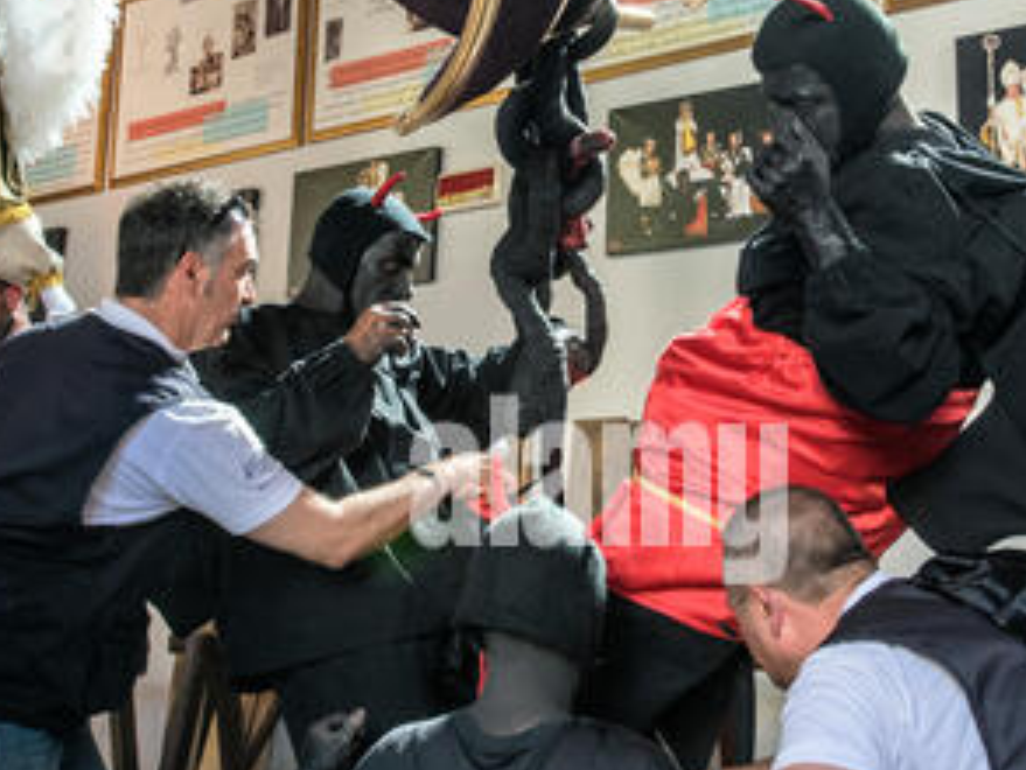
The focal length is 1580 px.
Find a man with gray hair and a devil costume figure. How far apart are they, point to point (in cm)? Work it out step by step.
Man with gray hair: at (68, 603), depth ≈ 257.5 cm
Devil costume figure: at (348, 453), depth ≈ 280.4 cm
Difference across the image ≈ 49.1 cm
Depth difference = 280.4 − 257.5 = 22.9 cm
Distance = √(difference across the image² + depth difference²) = √(49.1² + 22.9²) = 54.2 cm
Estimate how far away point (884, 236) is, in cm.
230.8
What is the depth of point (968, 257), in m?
2.294
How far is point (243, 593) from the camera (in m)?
2.773
